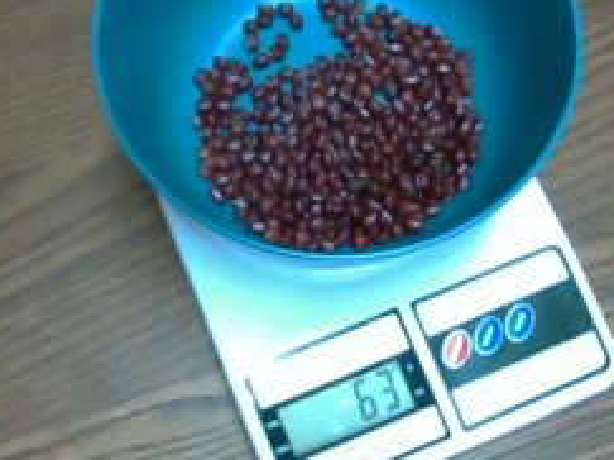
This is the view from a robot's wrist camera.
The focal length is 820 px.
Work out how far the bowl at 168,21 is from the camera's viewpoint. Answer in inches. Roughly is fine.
Estimated at 13 in.
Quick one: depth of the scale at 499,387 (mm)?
That's 331 mm.
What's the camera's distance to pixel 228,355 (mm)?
Approximately 330 mm.
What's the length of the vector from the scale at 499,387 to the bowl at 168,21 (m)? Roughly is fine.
It comes to 0.20 m.
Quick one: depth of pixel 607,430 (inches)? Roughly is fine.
That's 13 in.
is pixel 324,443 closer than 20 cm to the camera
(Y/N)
N
